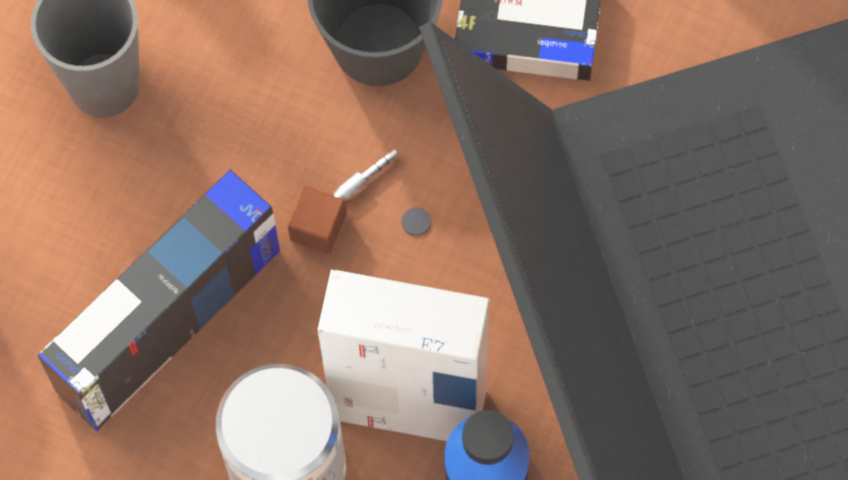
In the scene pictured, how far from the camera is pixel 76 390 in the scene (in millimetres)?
1642

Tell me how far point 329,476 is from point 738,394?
271 millimetres

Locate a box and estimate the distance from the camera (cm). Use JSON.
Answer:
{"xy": [403, 354], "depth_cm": 155.7}

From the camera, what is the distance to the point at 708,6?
181.6 centimetres

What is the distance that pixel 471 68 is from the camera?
5.343ft

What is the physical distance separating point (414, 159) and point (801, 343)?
0.925 feet

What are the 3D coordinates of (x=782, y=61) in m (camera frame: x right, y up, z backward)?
(0.239, 0.119, -1.788)

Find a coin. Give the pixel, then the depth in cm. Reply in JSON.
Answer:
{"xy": [416, 221], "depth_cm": 176.3}

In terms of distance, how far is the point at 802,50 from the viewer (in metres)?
1.791

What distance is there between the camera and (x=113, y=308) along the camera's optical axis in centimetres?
165.9

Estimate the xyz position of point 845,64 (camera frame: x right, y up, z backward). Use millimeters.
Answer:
(280, 117, -1787)

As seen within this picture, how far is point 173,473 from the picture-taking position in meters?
1.710

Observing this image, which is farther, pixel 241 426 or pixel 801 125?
pixel 801 125

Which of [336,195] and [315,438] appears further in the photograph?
[336,195]

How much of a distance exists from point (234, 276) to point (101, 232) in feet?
0.347

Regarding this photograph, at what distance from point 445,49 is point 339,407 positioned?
248mm

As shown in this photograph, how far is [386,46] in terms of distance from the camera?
1804mm

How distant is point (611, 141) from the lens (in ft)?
5.808
